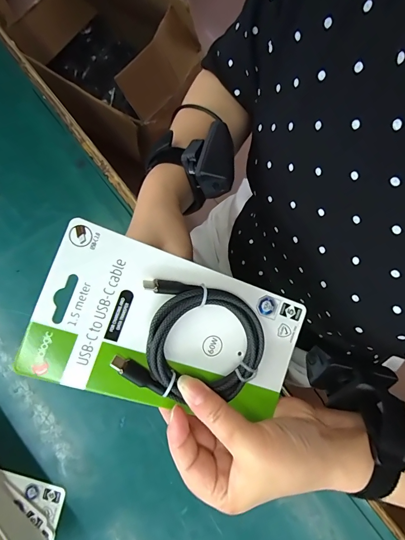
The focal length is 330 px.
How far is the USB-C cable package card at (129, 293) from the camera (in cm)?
22.1
